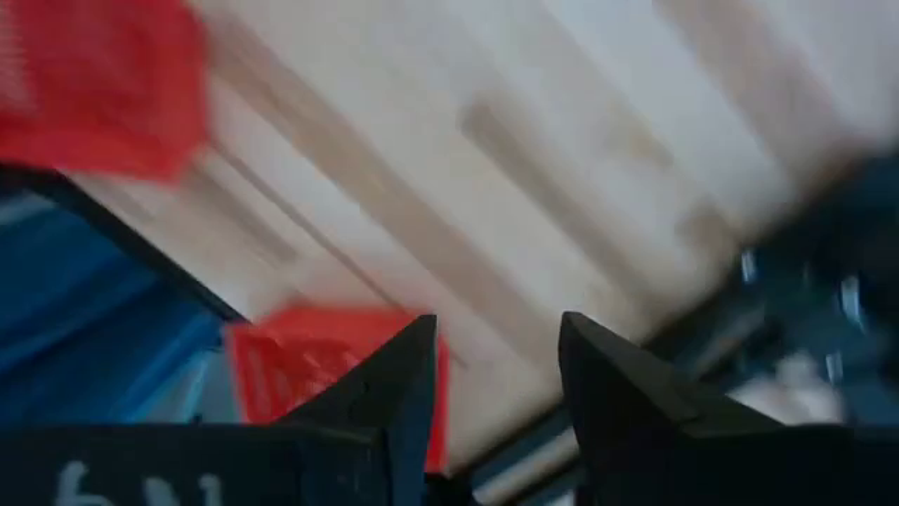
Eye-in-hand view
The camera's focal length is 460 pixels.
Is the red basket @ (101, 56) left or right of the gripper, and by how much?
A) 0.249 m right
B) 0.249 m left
B
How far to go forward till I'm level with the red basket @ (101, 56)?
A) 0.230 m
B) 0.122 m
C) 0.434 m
A
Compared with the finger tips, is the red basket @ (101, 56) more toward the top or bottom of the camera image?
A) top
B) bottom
A
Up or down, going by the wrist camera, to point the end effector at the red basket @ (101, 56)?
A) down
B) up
B
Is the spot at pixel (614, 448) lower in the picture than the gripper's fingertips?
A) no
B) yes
B
